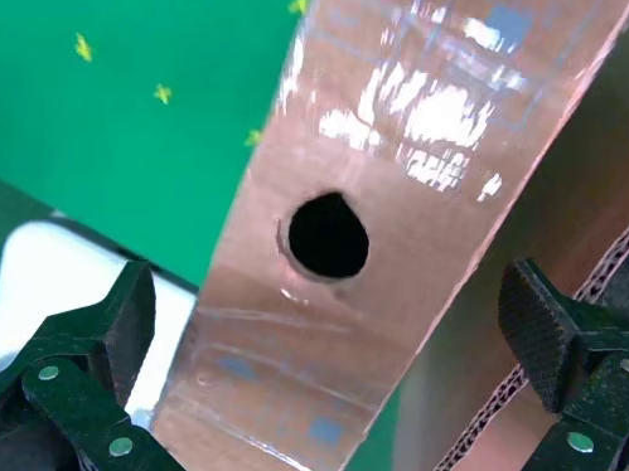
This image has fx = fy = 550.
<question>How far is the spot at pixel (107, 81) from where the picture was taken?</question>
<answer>roughly 37.5 centimetres</answer>
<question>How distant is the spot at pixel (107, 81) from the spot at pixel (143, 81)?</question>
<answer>roughly 2.7 centimetres</answer>
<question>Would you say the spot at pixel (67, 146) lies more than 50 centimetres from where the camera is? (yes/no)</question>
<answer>no</answer>
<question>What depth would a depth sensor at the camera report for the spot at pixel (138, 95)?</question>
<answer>roughly 37.5 centimetres</answer>
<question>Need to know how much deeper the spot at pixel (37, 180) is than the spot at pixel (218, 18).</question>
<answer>roughly 7.5 centimetres</answer>
